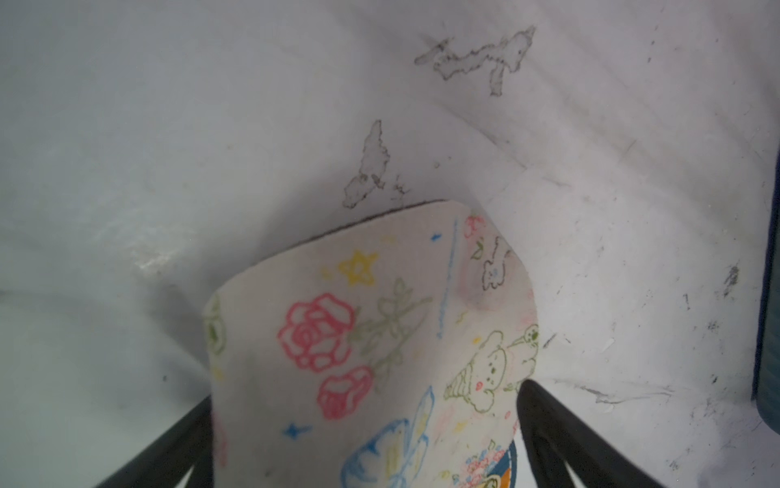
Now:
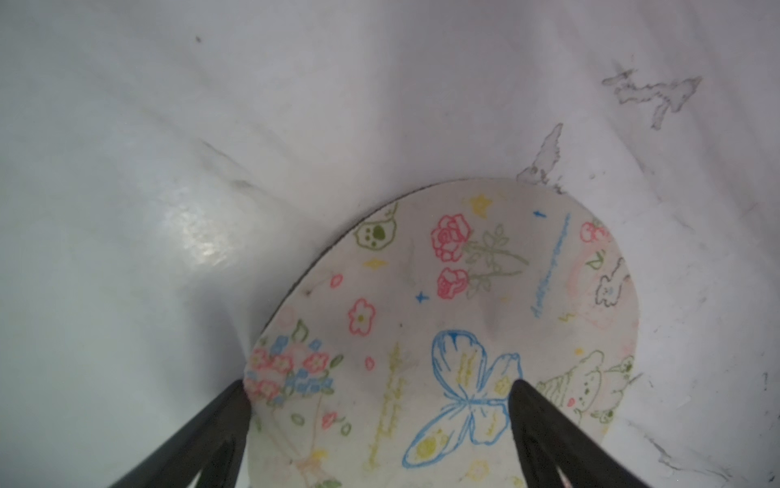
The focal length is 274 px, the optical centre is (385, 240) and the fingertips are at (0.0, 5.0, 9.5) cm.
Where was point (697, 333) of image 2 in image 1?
[602, 281]
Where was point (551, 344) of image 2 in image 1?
[453, 349]
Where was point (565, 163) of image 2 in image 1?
[399, 160]
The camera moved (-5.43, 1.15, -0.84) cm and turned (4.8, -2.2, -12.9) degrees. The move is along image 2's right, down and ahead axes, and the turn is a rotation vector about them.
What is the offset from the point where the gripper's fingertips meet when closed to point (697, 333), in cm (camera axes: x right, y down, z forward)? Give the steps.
In image 1: (602, 281)
Lens distortion: small
Corrected for the turn = (602, 281) rotated by (-4.8, 2.2, 12.9) degrees = (607, 358)
Shift in x = 607 - 697 = -90 px
Pixels from centre = 607 - 385 = 222 px
Depth = (focal length · move right - pixels from centre · move ahead) / shift = (274 · (-5.43) - 222 · (-0.84)) / (-90) = (-1487.82 - (-186.48)) / (-90) = -1301.34 / (-90) = 14.5 cm
Right of the camera ≈ 16.6 cm
Down from the camera ≈ 4.6 cm
Offset = (right, down, depth) - fingertips = (16.6, 4.6, 14.5) - (0.0, 5.0, 9.5) = (16.6, -0.4, 5.0) cm
Between the fingers? no
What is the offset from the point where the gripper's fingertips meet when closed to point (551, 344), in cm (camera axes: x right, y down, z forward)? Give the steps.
In image 1: (453, 349)
Lens distortion: small
Corrected for the turn = (453, 349) rotated by (-4.8, 2.2, 12.9) degrees = (437, 392)
Shift in x = 437 - 551 = -114 px
Pixels from centre = 437 - 385 = 52 px
Depth = (focal length · move right - pixels from centre · move ahead) / shift = (274 · (-5.43) - 52 · (-0.84)) / (-114) = (-1487.82 - (-43.68)) / (-114) = -1444.14 / (-114) = 12.7 cm
Right of the camera ≈ 7.7 cm
Down from the camera ≈ 4.5 cm
Offset = (right, down, depth) - fingertips = (7.7, 4.5, 12.7) - (0.0, 5.0, 9.5) = (7.7, -0.5, 3.2) cm
Between the fingers? no
